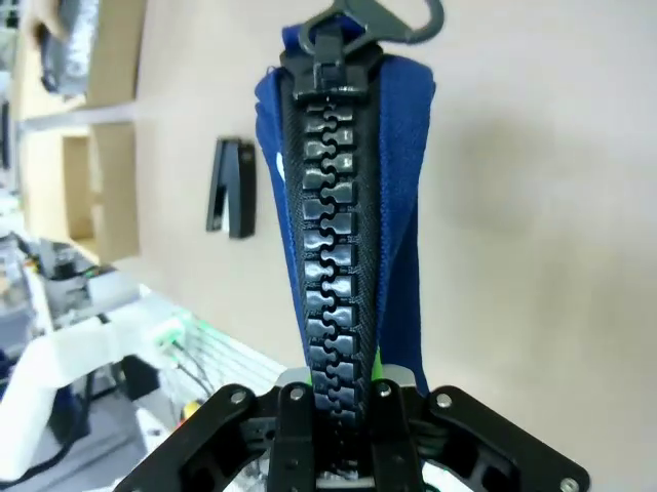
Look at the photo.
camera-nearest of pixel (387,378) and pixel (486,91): Pixel (387,378).
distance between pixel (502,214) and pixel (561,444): 0.233 meters.
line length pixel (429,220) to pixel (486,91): 0.120 meters.
